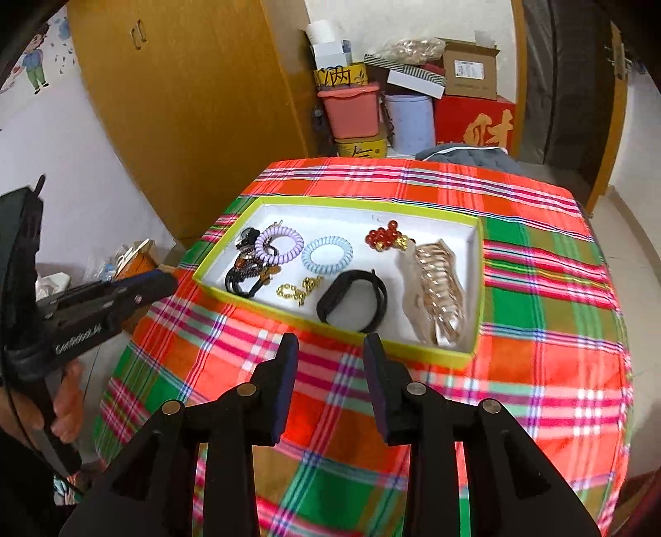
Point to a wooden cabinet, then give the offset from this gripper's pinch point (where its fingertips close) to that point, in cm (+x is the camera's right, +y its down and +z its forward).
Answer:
(186, 103), offset (-44.8, -58.1, 43.6)

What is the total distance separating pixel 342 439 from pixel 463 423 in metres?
0.12

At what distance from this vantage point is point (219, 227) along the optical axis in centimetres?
36.2

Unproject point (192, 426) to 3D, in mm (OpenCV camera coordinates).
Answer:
(-45, 49, 64)

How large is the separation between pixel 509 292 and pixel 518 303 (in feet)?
0.05

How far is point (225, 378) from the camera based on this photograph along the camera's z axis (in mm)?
207

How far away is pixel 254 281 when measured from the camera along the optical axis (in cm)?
27.0

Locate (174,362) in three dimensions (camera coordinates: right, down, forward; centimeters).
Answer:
(-16.6, 9.1, 22.7)

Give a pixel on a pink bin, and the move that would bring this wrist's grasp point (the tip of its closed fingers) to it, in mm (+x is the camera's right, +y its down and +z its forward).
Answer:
(351,110), offset (81, -639, 641)

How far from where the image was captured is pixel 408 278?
0.768 ft

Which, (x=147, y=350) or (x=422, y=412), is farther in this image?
(x=147, y=350)

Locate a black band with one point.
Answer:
[353,302]

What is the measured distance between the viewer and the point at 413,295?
0.21m

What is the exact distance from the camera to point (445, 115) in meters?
0.80

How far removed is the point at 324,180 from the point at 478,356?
32.7 centimetres

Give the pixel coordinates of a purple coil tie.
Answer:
(278, 247)

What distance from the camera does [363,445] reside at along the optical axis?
0.15m

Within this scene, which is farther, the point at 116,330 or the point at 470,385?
the point at 470,385

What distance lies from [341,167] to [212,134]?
55.8cm

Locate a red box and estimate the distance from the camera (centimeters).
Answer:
(475, 122), 79.8 centimeters

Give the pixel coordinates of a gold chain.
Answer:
(297,293)

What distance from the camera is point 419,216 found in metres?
0.26
